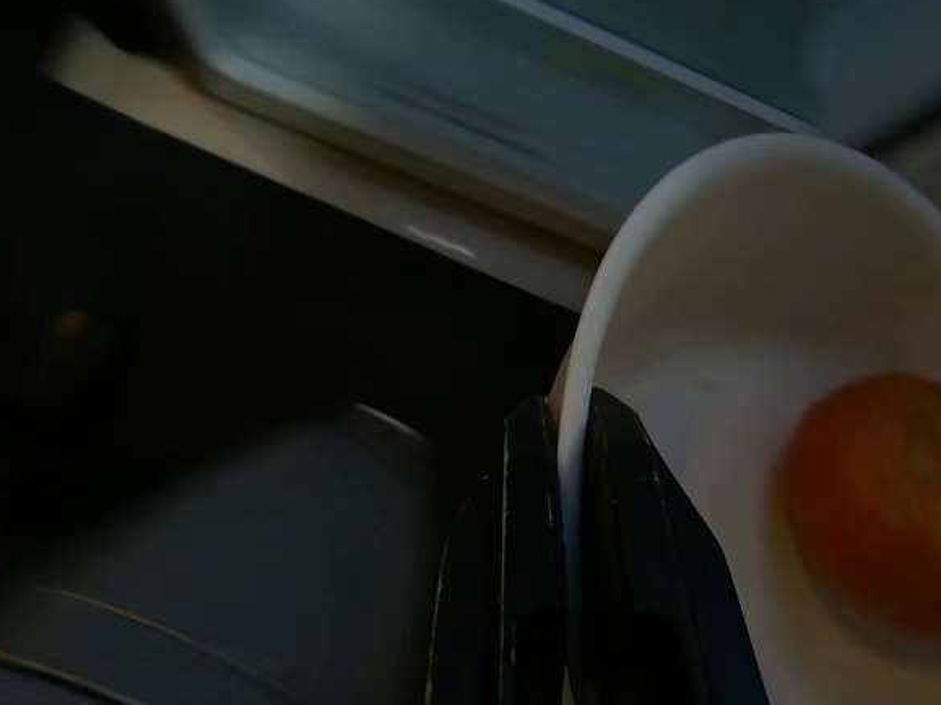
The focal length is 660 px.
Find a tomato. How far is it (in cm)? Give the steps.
Position in the image: (902, 470)
Edge pixels: (901, 374), (901, 626)
Size in the image = 626 - 374 = 252 px
Physical size ≈ 5.3 cm
Distance from the camera = focal length * physical size / size in the image = 660 * 5.3 / 252 = 13.9 cm
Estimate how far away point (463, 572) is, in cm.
7.1
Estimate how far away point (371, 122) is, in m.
0.618
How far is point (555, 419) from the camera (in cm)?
9.0
